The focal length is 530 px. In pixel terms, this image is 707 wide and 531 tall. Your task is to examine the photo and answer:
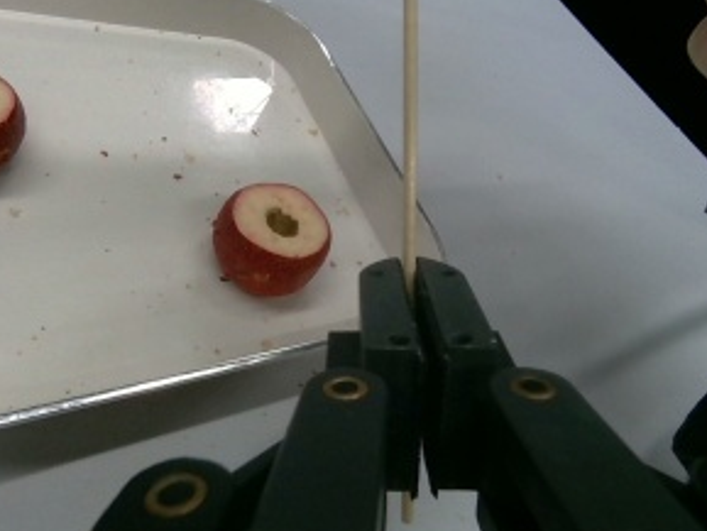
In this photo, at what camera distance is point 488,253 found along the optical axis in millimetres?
210

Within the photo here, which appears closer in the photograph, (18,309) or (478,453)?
(478,453)

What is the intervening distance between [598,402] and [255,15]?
19.5cm

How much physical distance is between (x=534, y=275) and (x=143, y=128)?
154 mm

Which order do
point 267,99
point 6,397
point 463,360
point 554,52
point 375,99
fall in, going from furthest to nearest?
point 554,52 > point 375,99 > point 267,99 > point 6,397 > point 463,360

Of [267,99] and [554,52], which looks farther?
[554,52]

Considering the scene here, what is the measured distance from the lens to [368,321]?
0.268 ft

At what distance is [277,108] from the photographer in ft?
0.658

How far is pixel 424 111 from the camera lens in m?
0.253

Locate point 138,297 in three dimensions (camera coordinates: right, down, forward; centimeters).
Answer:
(-5.4, 0.8, 13.2)

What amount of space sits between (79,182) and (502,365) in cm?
12.3

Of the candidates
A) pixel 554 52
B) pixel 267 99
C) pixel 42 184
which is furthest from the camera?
pixel 554 52

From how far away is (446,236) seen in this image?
205mm

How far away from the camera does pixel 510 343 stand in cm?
18.5

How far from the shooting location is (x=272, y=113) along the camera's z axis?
7.76 inches

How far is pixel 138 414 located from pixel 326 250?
6.1cm

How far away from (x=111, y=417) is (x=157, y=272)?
0.127 ft

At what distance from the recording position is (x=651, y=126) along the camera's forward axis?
15.02 inches

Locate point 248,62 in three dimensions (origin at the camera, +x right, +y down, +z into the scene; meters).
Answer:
(-0.041, -0.080, 0.209)

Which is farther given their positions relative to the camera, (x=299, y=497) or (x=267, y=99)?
(x=267, y=99)

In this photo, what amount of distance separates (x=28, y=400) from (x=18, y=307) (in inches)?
0.88

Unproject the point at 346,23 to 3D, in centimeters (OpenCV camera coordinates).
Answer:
(-0.4, -12.3, 27.1)

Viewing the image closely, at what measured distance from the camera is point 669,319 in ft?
0.783
